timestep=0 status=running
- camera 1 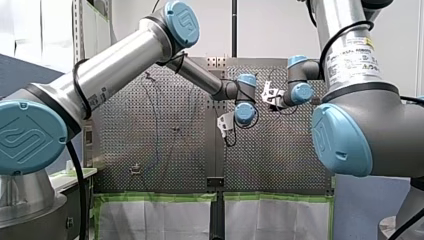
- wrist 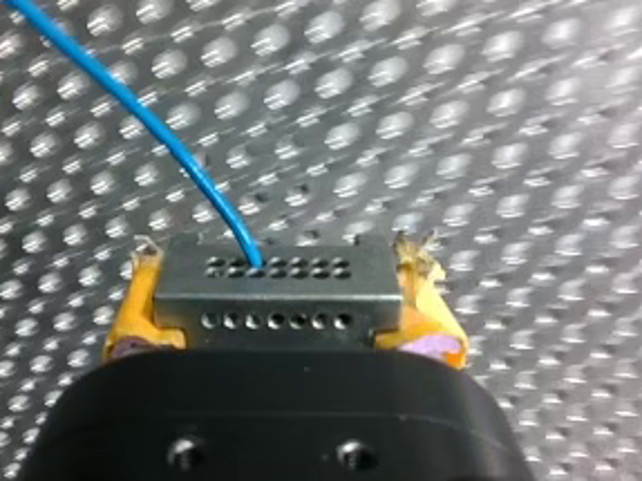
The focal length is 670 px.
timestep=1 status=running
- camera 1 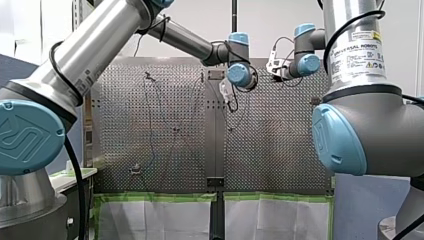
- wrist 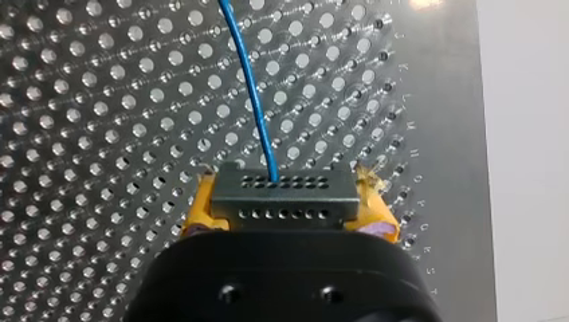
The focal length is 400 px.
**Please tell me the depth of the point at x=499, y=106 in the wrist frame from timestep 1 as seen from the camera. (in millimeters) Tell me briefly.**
I'd say 286 mm.

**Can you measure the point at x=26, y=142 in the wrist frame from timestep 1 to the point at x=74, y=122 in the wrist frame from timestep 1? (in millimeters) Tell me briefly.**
They're about 40 mm apart.

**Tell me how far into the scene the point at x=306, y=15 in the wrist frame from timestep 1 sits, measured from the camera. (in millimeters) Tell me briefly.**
Maybe 255 mm.

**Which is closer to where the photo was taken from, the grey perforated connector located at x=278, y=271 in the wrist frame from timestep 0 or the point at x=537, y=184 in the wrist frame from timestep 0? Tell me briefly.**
The grey perforated connector located at x=278, y=271 in the wrist frame from timestep 0 is closest.

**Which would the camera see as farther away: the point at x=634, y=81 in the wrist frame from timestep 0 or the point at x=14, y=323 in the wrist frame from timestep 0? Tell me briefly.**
It's the point at x=14, y=323 in the wrist frame from timestep 0.

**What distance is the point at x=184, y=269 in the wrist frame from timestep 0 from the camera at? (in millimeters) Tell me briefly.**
It's about 122 mm away.

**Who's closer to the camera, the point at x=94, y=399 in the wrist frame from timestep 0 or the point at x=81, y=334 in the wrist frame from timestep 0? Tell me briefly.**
The point at x=94, y=399 in the wrist frame from timestep 0 is nearer the lens.

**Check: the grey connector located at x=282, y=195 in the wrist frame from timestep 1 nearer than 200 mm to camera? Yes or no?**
yes

